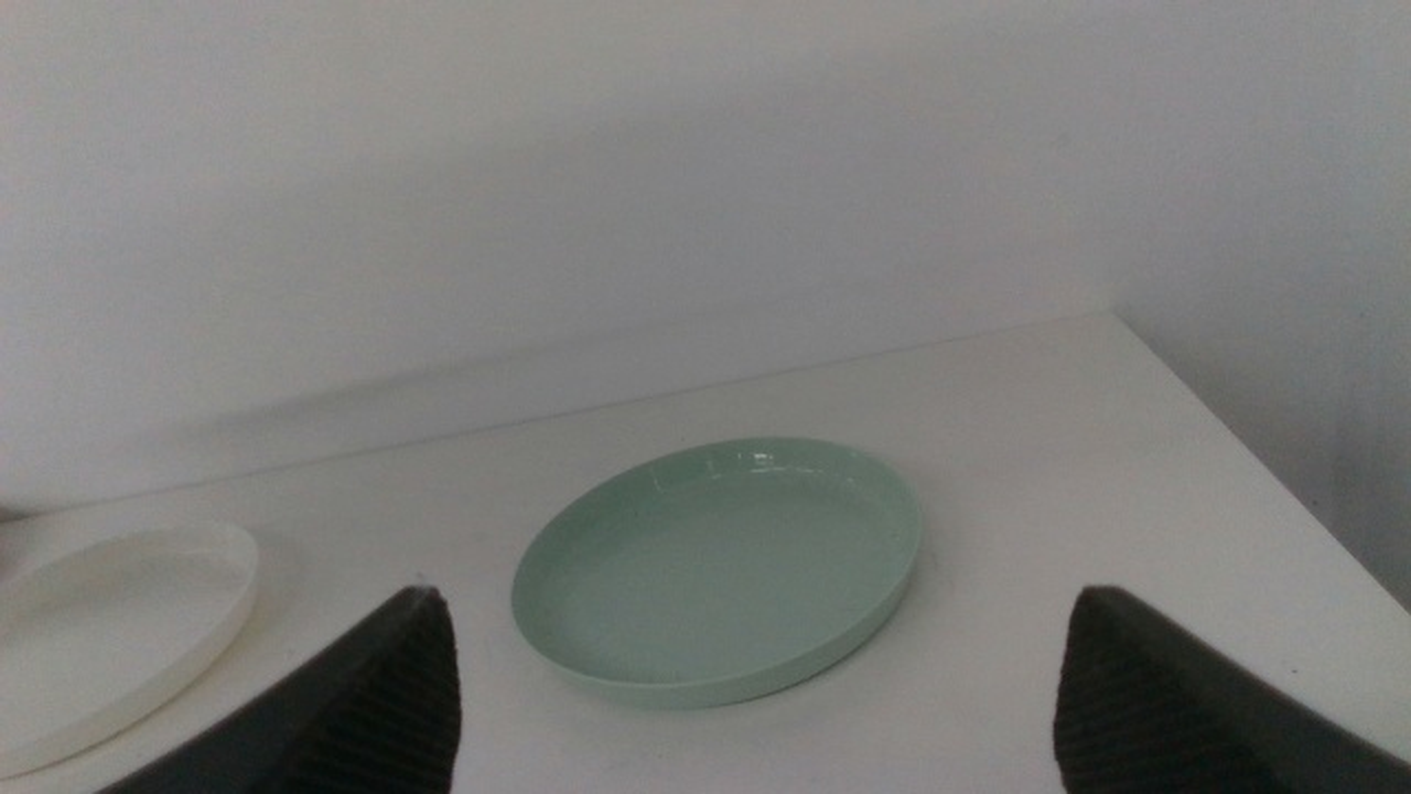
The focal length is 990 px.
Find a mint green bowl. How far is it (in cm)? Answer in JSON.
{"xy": [717, 567], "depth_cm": 45.6}
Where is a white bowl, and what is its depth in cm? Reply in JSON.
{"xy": [111, 618], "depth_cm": 53.7}
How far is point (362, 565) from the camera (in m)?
0.535
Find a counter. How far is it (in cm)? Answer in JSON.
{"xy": [1103, 508], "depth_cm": 44.1}
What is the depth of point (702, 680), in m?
0.369
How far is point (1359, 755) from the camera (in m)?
0.080
